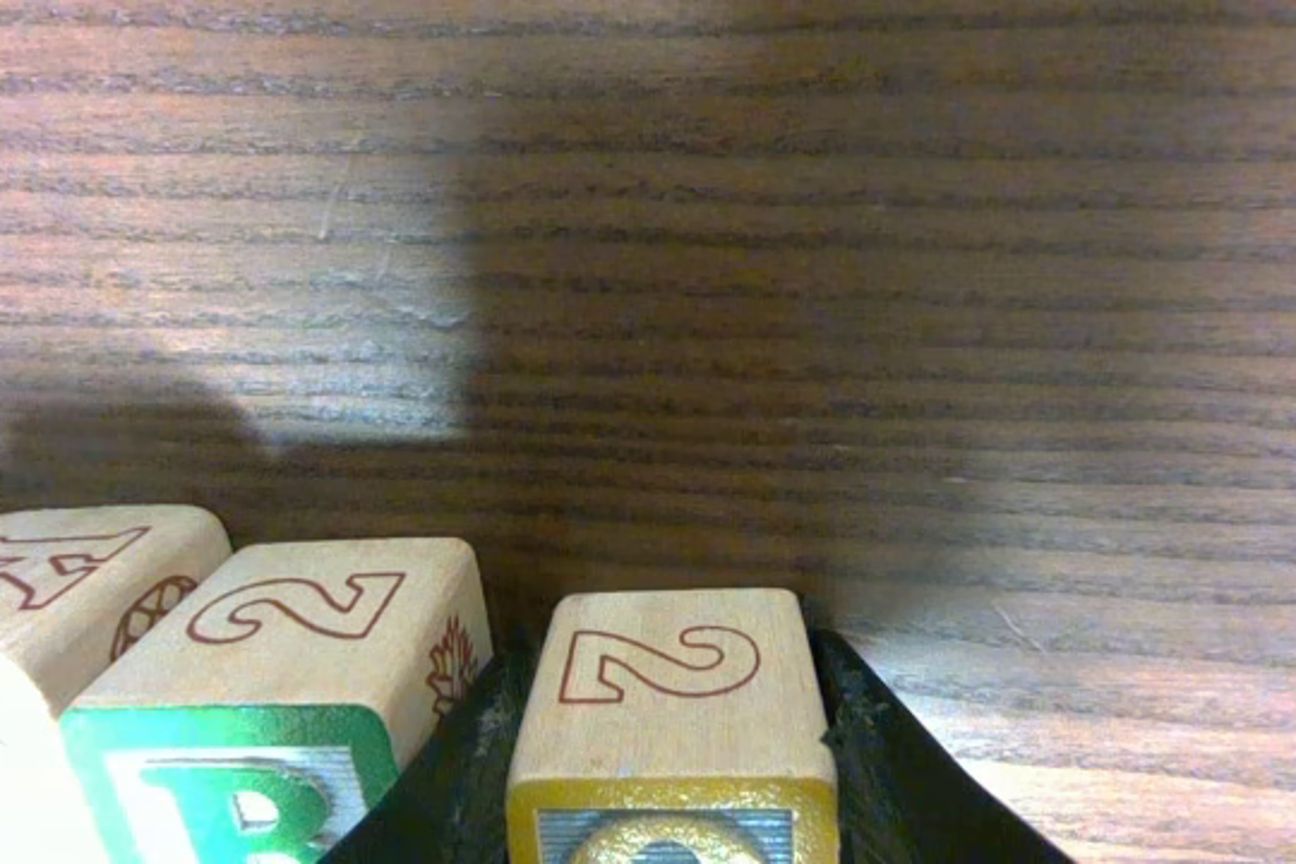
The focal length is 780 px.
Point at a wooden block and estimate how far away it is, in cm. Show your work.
Pixel: (673, 754)
Opposite edges: (524, 727), (824, 727)
Size in the image = 824 − 524 = 300 px
Physical size ≈ 2.8 cm
Distance = focal length × physical size ÷ size in the image = 780 × 2.8 ÷ 300 = 7.3 cm
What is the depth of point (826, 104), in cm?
7.5
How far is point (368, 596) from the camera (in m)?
0.08
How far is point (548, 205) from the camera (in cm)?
8.0
